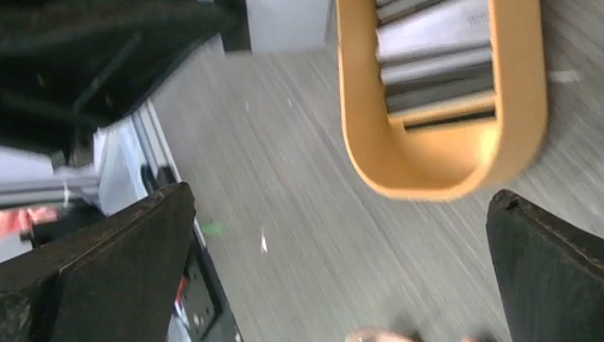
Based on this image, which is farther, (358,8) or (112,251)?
(358,8)

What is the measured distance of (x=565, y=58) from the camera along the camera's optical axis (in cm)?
21.5

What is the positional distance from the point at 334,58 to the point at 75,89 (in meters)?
0.180

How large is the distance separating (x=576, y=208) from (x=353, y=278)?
0.168m

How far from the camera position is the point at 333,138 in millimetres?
359

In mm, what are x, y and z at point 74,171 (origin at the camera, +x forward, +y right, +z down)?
(883, -372, -1)

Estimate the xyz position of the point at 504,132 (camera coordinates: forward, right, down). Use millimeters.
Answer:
(200, 82, -15)

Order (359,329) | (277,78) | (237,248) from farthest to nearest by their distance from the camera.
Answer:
(237,248) > (277,78) > (359,329)

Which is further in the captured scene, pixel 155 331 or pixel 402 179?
pixel 402 179

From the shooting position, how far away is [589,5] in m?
0.204

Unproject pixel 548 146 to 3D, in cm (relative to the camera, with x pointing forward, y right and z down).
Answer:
(22.5, 11.3, -1.1)

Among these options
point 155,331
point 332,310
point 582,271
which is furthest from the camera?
point 332,310

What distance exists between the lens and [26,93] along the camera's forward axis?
0.209 metres

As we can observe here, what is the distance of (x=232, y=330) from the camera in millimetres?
512

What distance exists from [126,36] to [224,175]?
1.014ft

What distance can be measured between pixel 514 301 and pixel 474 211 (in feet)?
0.474

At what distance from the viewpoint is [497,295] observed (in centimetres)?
25.5

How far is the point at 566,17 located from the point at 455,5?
1.96 inches

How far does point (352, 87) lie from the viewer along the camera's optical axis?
280 millimetres

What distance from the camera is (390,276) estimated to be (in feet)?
1.050

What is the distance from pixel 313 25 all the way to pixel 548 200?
13.3cm

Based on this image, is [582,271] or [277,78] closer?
[582,271]

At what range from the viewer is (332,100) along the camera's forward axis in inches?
14.08
